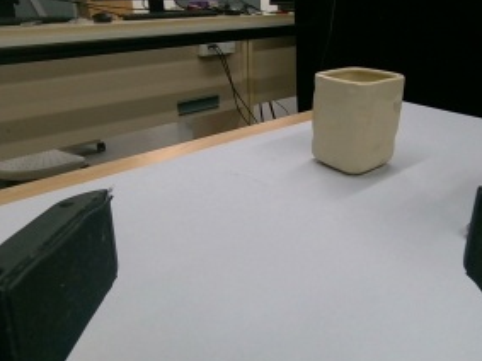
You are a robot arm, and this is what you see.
From the image, the width of the cup is estimated at 9.9cm.
The cup has a depth from the camera of 39.8cm.
